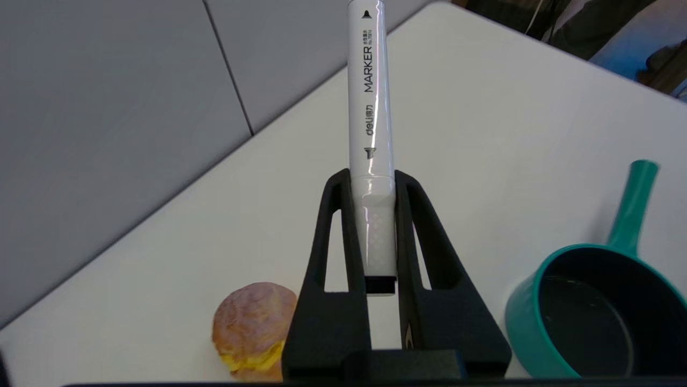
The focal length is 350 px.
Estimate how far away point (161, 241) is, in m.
0.357
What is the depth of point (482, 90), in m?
0.448
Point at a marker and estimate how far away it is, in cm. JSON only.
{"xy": [373, 184], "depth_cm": 11.8}
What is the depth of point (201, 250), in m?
0.349
